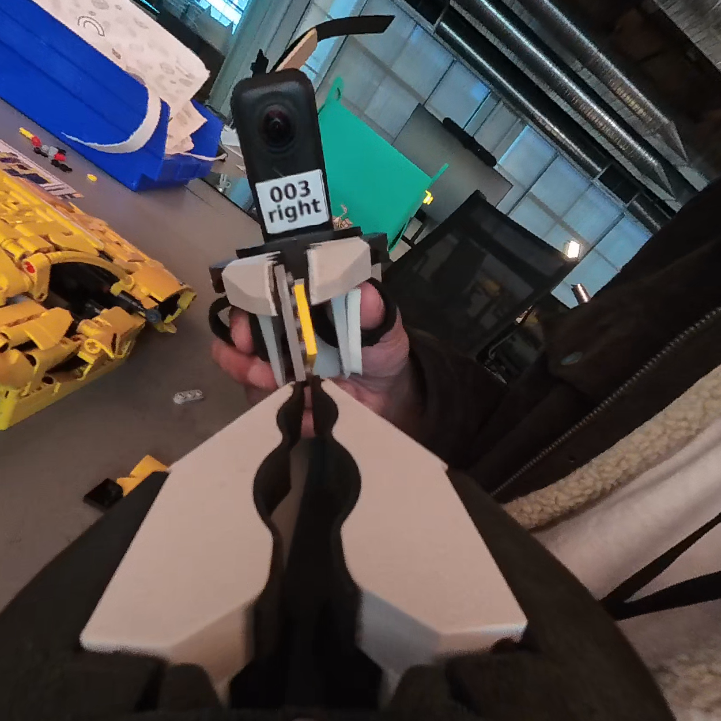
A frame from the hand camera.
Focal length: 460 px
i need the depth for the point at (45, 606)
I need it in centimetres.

6 centimetres

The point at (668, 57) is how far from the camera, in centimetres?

483 centimetres

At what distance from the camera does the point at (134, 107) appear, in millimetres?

510 millimetres

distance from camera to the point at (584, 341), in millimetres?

357 millimetres

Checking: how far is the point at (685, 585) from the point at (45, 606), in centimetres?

26 centimetres

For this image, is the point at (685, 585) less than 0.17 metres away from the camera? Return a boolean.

False

